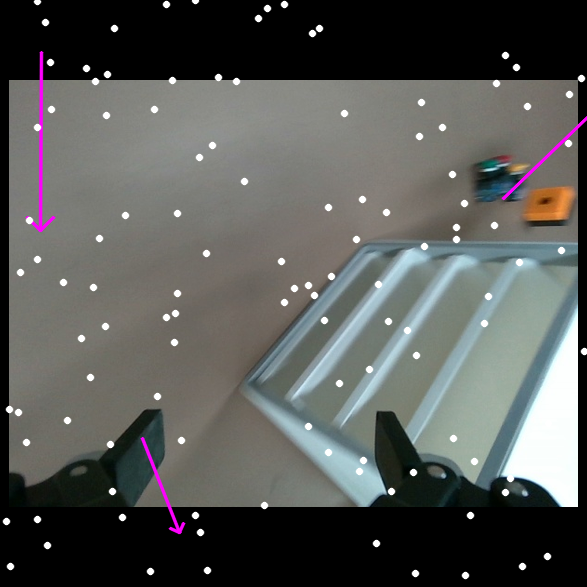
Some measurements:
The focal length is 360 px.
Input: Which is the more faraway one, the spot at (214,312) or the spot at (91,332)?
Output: The spot at (214,312)
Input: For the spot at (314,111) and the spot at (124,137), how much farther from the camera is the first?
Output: 12.9 cm
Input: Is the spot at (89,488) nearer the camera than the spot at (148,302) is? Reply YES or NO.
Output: YES
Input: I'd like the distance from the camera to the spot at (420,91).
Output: 59.1 cm
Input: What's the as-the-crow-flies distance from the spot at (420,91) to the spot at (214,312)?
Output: 49.6 cm
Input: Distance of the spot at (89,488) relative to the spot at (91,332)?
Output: 27.8 cm
